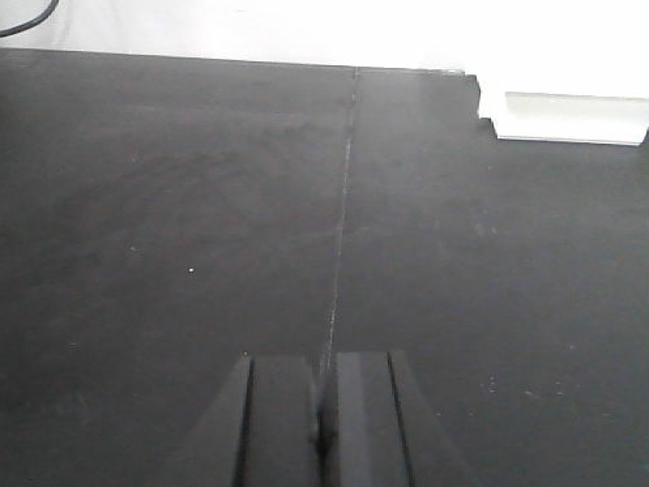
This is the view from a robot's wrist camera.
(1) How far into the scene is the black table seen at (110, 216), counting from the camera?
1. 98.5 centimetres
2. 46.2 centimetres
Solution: 2
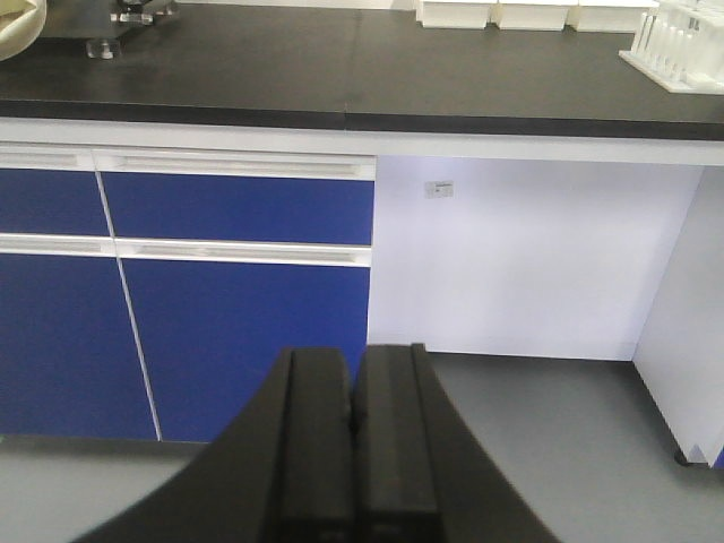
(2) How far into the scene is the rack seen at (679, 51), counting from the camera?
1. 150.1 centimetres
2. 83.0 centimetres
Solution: 2
